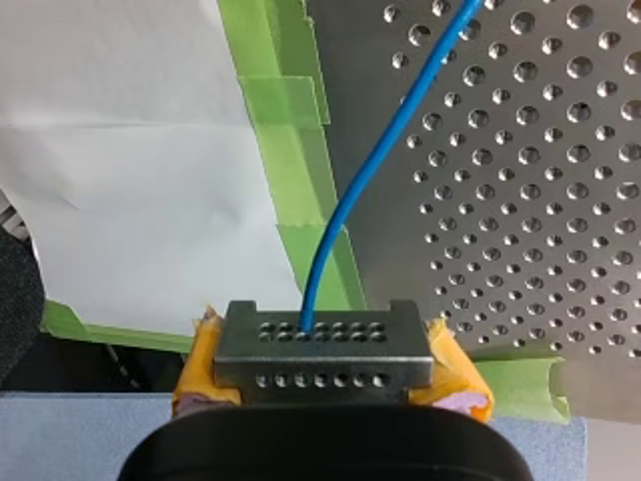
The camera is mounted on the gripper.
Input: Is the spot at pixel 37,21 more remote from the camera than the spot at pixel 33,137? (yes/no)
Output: No
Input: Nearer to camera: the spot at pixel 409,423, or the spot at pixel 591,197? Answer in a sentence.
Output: The nearer one is the spot at pixel 409,423.
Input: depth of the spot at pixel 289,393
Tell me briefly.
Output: 11.7 cm from the camera.
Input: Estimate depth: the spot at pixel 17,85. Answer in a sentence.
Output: I'd estimate 37.5 cm.
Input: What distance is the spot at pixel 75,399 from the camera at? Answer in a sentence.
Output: It's roughly 49.5 cm from the lens.
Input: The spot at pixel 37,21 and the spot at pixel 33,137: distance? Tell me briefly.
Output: Straight line: 10.0 cm.
